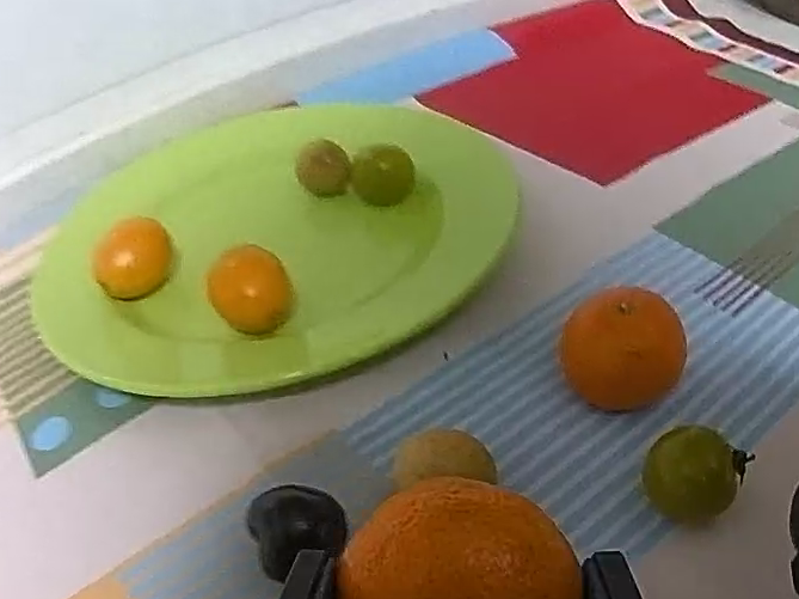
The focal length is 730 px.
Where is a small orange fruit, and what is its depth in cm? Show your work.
Pixel: (251, 292)
Edges: (223, 318), (280, 261)
Apparent size = sqrt((280 - 223)**2 + (318 - 261)**2) = 81 px
Physical size ~ 3.0 cm
Depth = focal length * physical size / apparent size = 730 * 3.0 / 81 = 27.0 cm
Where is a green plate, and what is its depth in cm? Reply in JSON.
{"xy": [378, 276], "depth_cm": 29.1}
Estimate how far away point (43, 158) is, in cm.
33.0
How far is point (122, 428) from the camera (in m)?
0.247
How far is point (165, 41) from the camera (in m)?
0.349
